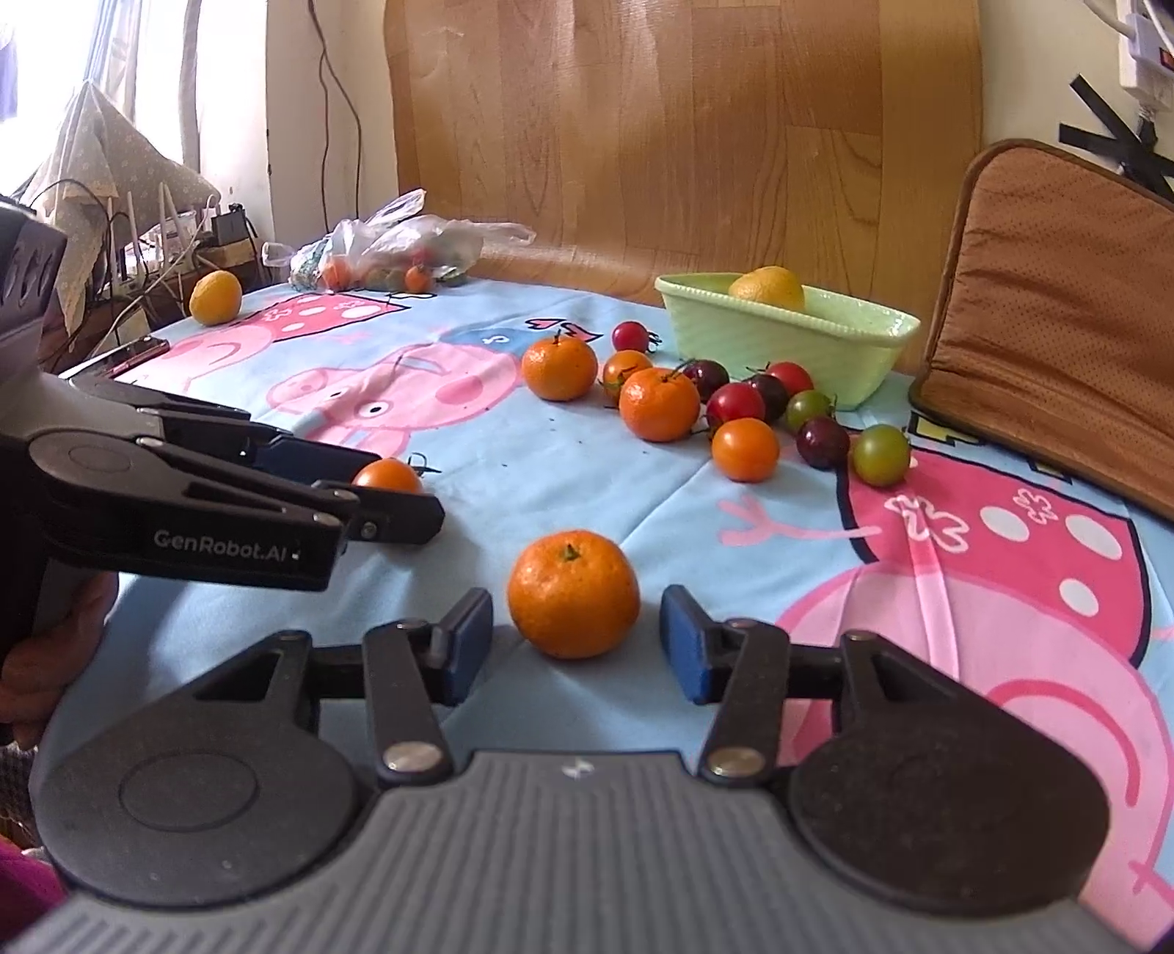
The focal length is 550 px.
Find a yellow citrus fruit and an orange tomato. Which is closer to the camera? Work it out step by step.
Yellow citrus fruit: at (213, 303), depth ≈ 48.9 cm
Orange tomato: at (743, 448), depth ≈ 22.4 cm
Depths: 22.4 < 48.9
Answer: orange tomato
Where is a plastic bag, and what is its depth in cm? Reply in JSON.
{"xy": [373, 253], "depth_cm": 56.5}
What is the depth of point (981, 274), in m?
0.34
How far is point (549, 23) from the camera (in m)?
0.47
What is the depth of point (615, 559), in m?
0.14
